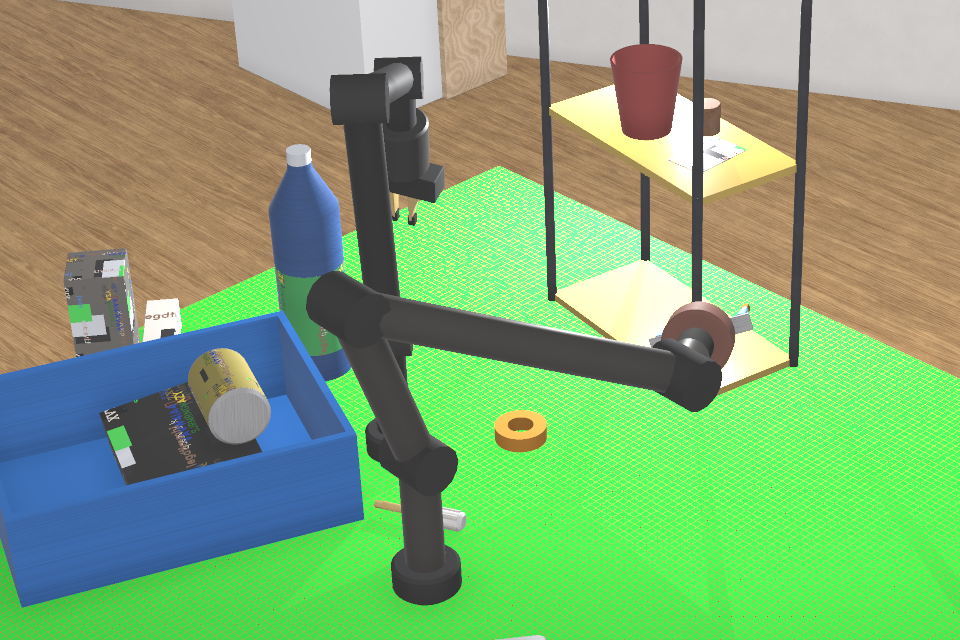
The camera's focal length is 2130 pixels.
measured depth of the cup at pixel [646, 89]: 2.59 metres
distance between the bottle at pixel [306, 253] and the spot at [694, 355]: 0.60 metres
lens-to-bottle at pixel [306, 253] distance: 2.63 metres
